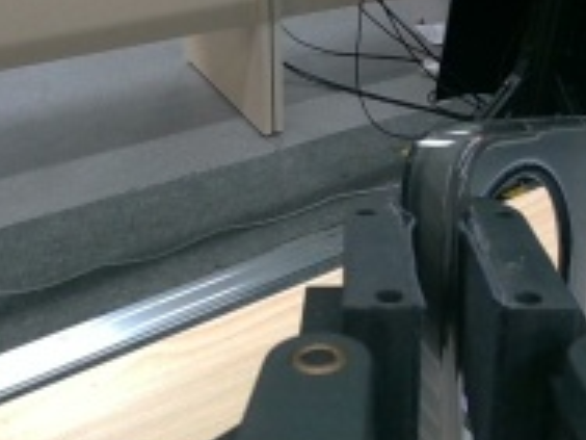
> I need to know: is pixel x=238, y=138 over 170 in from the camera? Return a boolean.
false
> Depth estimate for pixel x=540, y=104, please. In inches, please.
About 60.1 in.
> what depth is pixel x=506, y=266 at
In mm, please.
Somewhere near 83 mm.
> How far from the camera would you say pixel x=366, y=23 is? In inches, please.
Estimated at 94.7 in.
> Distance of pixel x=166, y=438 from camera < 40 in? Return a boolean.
true
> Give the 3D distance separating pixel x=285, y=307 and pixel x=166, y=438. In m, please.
They're about 0.118 m apart.
